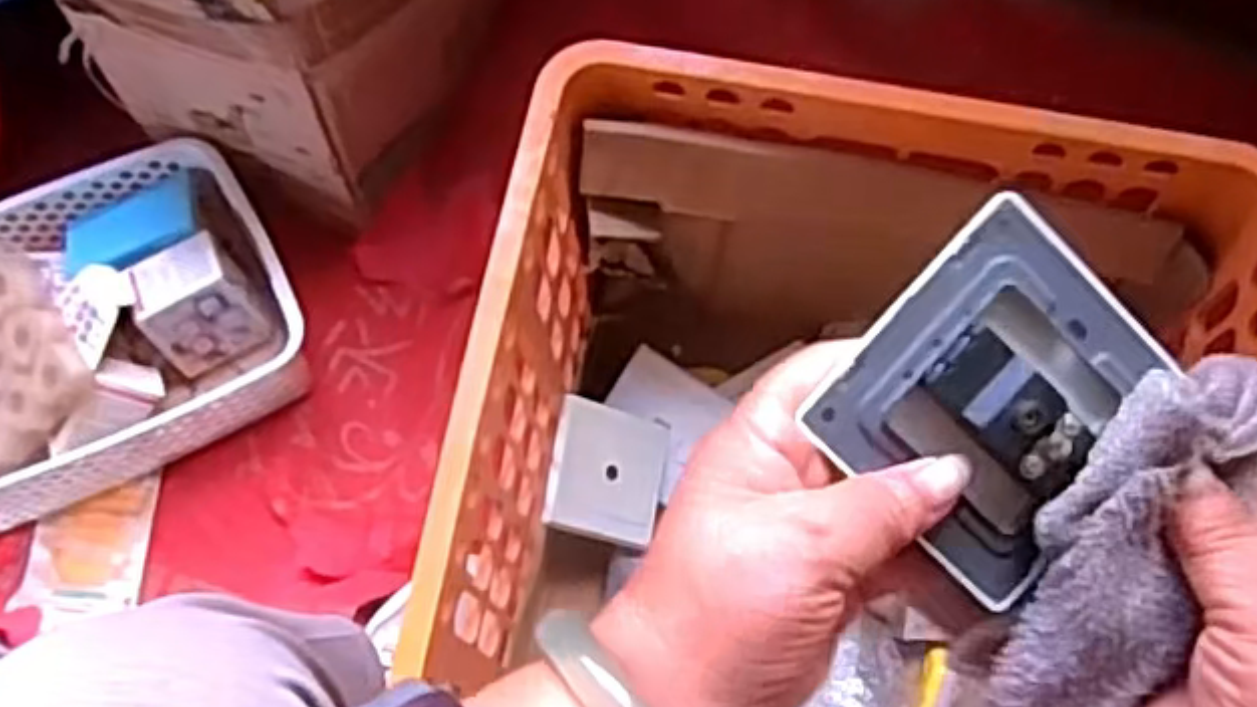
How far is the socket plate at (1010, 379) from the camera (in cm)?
32.7
